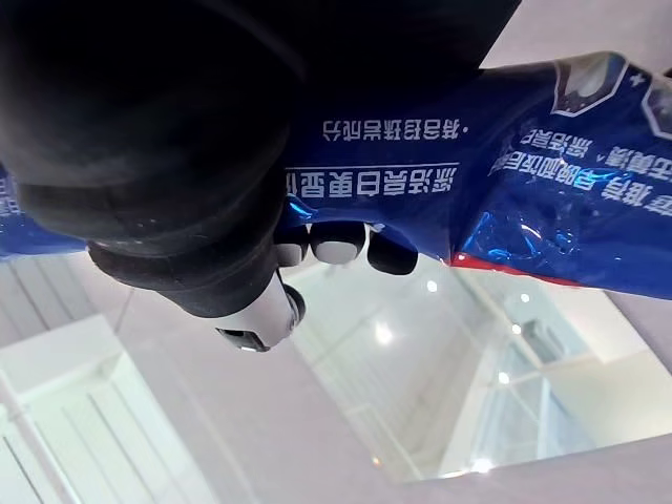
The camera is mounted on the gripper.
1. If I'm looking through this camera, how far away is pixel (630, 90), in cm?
About 8.0 cm from the camera.
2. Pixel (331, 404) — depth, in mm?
About 630 mm from the camera.
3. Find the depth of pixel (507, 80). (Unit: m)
Close to 0.085 m.
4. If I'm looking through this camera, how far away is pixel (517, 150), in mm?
I'd say 85 mm.
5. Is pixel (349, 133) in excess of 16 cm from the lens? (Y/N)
N.
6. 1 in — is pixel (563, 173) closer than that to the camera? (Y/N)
N.
